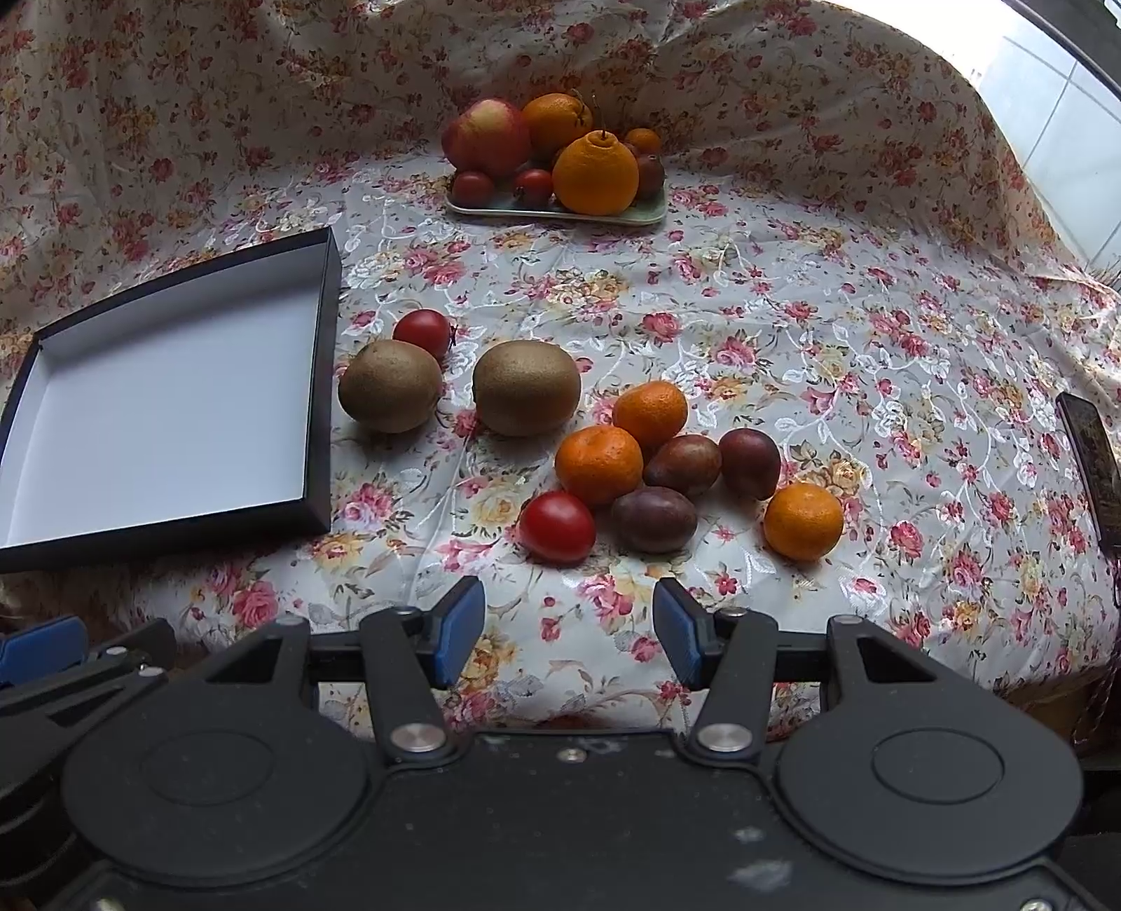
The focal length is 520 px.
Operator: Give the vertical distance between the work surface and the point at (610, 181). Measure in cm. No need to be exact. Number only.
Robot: 4
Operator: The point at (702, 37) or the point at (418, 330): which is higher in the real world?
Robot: point at (702, 37)
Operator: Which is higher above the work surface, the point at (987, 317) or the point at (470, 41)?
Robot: point at (470, 41)
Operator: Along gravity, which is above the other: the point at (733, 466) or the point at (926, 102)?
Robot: point at (926, 102)
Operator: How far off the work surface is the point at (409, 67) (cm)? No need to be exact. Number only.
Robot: 8
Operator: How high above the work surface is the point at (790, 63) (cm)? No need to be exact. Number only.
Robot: 13
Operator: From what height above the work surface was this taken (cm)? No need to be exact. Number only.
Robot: 24
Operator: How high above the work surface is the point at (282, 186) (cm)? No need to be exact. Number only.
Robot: 0
